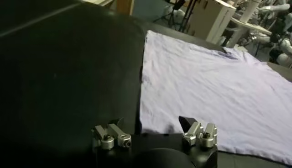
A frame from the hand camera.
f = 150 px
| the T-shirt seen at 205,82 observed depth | 37.4 centimeters |
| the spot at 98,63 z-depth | 33.3 centimeters |
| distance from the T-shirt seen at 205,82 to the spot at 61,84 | 31.9 centimeters |
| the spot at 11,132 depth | 18.2 centimeters |
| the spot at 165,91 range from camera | 31.1 centimeters |
